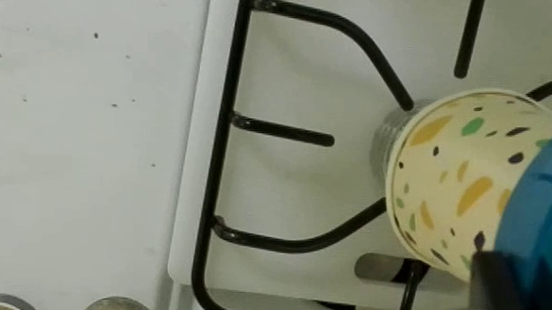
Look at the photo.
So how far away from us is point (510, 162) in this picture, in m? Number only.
0.223
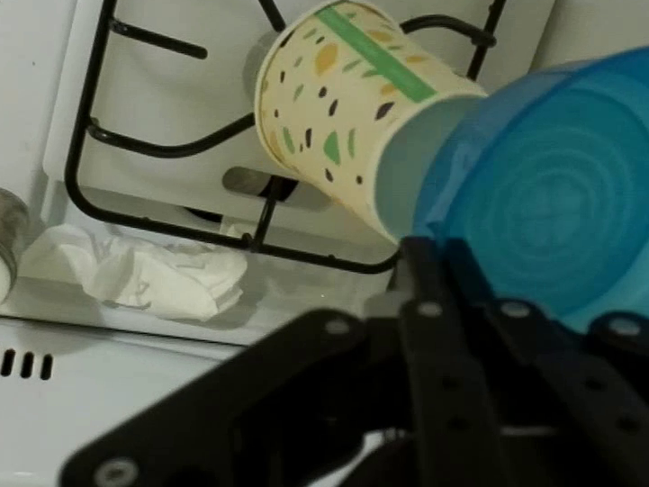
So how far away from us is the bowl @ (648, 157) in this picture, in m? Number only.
0.208
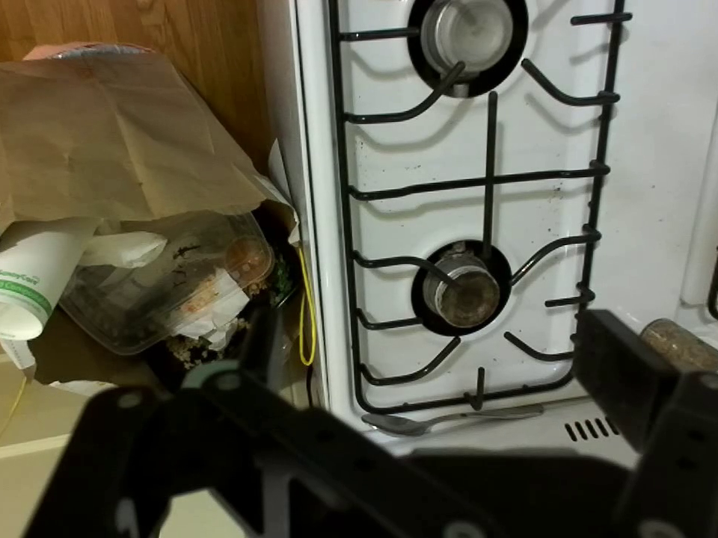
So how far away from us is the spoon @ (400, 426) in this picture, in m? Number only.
0.563
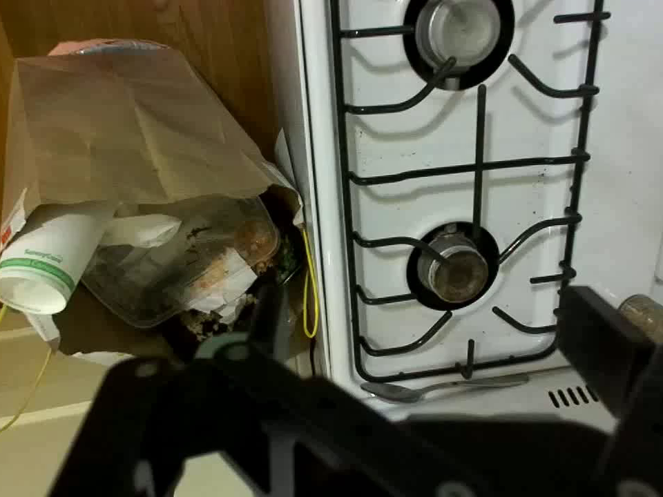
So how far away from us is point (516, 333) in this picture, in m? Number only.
0.562
